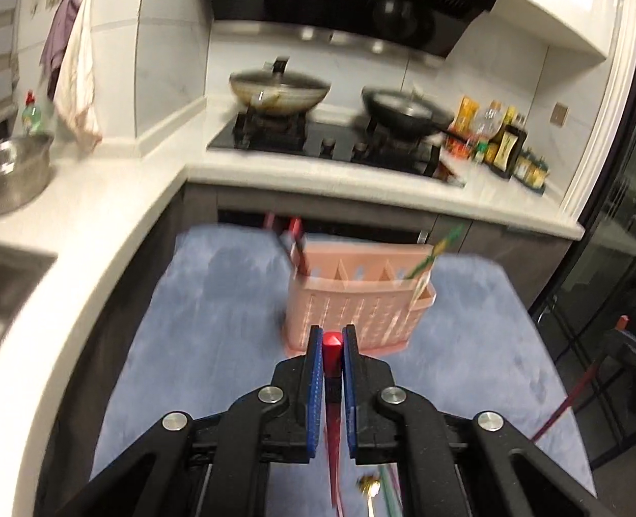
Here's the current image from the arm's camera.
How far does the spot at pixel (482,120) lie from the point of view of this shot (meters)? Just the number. 1.142
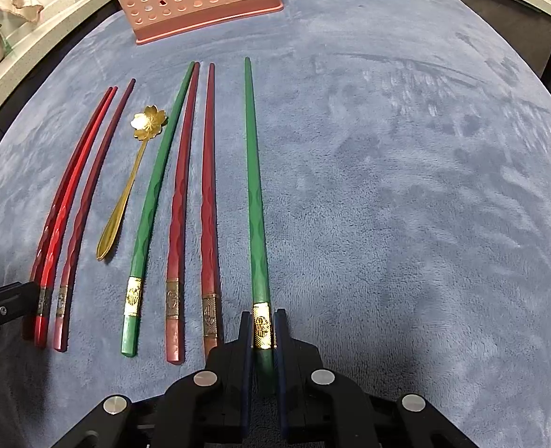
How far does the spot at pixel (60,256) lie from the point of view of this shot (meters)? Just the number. 0.157
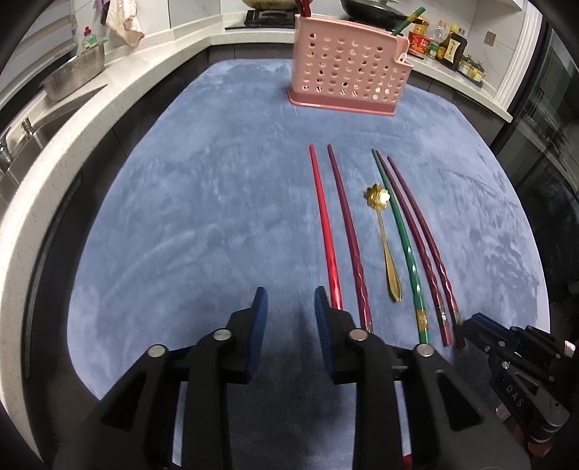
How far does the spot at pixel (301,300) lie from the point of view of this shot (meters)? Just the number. 0.168
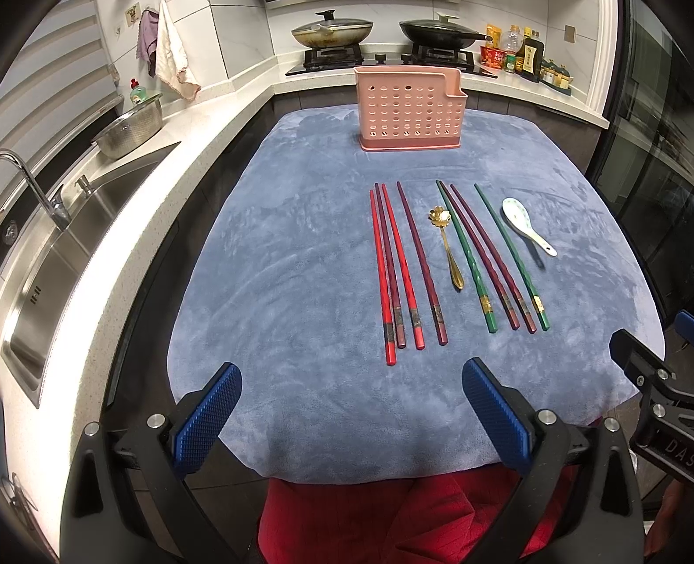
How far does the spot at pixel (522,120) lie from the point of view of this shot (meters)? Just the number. 0.529
